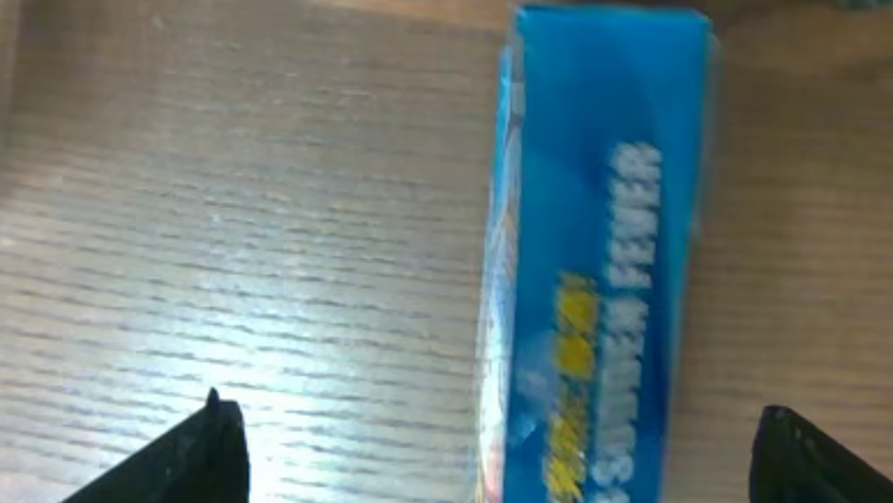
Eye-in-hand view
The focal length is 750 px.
Prompt: Which direction, right or left, takes the gripper closer to the blue packet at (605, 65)?
Response: right

Prompt: For the gripper to back away from the blue packet, is the correct image-space direction up or down?
Response: down

